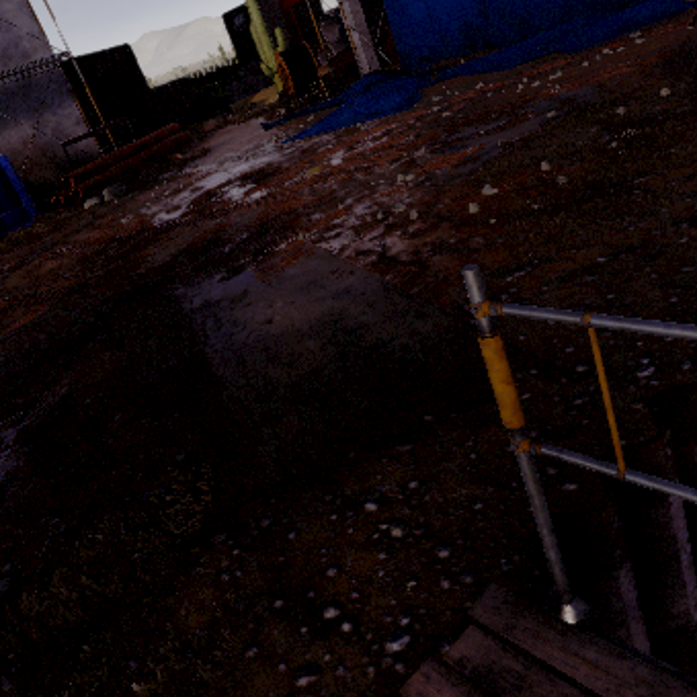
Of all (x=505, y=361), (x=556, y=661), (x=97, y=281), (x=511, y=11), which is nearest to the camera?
(x=505, y=361)

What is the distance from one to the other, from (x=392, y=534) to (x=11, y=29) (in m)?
24.6

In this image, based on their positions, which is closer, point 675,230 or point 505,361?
point 505,361

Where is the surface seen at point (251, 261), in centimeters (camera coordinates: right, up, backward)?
(-121, 111, -810)

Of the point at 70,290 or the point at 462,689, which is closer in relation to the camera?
the point at 462,689

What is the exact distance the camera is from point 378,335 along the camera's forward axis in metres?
4.92

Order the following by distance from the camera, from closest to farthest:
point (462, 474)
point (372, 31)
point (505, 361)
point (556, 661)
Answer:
point (505, 361) → point (556, 661) → point (462, 474) → point (372, 31)

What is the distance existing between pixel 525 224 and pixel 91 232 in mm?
11652

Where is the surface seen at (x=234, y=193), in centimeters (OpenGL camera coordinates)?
(-230, 318, -1315)

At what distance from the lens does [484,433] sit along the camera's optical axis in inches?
143

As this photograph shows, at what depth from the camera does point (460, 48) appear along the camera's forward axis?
2020 cm

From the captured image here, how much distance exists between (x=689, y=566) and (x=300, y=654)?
2.09m

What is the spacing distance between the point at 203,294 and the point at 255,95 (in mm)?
31201

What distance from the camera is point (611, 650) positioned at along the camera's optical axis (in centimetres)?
226

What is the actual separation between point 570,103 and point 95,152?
1934cm

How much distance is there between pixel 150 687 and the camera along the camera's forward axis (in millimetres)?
2865

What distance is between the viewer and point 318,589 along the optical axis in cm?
301

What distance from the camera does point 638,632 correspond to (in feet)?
10.4

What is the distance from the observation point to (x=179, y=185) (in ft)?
55.8

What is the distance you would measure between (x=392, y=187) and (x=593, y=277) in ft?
15.5

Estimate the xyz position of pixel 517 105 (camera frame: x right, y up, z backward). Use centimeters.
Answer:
(282, 408, -1071)

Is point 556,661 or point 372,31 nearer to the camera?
point 556,661

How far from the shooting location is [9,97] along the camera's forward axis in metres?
21.8
